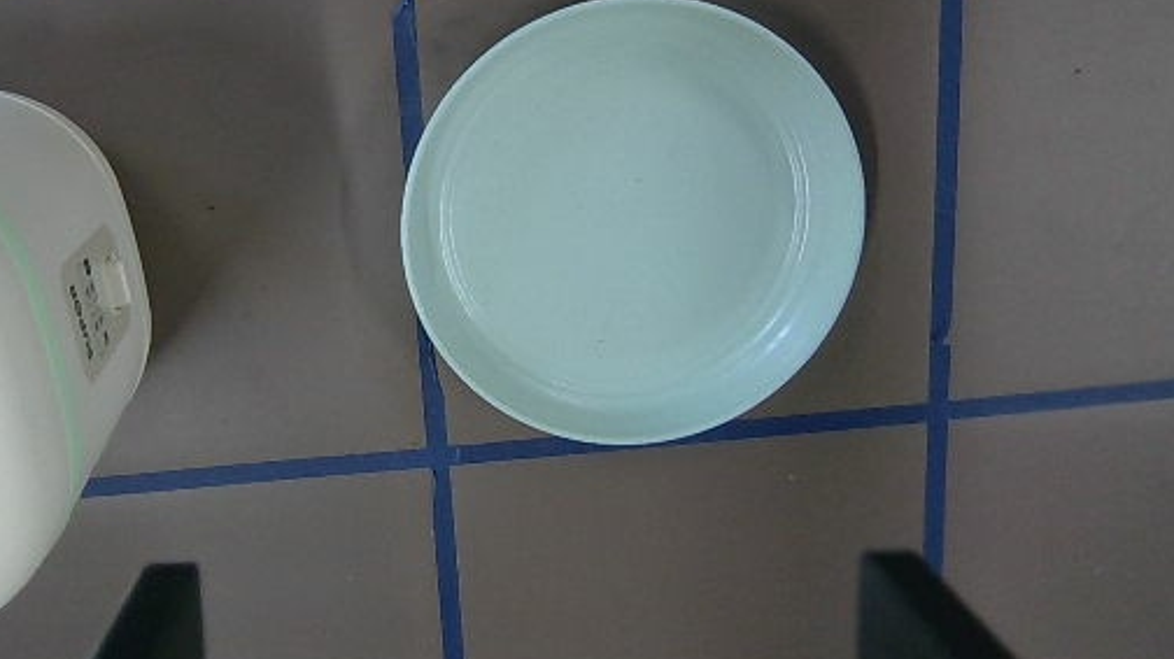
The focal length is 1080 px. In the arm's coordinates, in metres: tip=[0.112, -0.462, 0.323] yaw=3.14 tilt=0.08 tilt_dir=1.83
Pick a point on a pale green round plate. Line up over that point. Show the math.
Pale green round plate: at (632, 208)
Where the gripper would land: (458, 205)
Gap right in the picture ≈ 0.077 m
Gap up in the picture ≈ -0.004 m
Picture right, in the arm's axes = (cos(yaw), sin(yaw)) = (cos(3.14), sin(3.14)) = (-1.000, 0.002)
Picture up, in the arm's axes = (-sin(yaw), cos(yaw)) = (-0.002, -1.000)
Move = gap right * picture right + gap up * picture up = 0.077 * (-1.000, 0.002) + (-0.004) * (-0.002, -1.000) = (-0.077, 0.004) m
New position = tip + move = (0.112, -0.462) + (-0.077, 0.004) = (0.035, -0.458) m
Distance to move = sqrt((-0.077)^2 + 0.004^2) = 0.077 m
Lined up before moving (within 0.02 m)? 0.077 >= 0.02, so no
